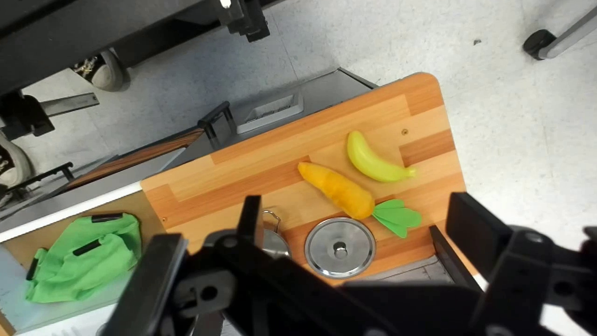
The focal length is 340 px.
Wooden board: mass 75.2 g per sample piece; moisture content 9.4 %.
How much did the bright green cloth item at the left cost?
The photo can't tell
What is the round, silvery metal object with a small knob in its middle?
A pot lid
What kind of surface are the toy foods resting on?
They are resting on a wooden surface made of light and darker brown strips.
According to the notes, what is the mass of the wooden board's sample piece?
75.2 g
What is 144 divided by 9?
16
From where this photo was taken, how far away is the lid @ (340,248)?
459mm.
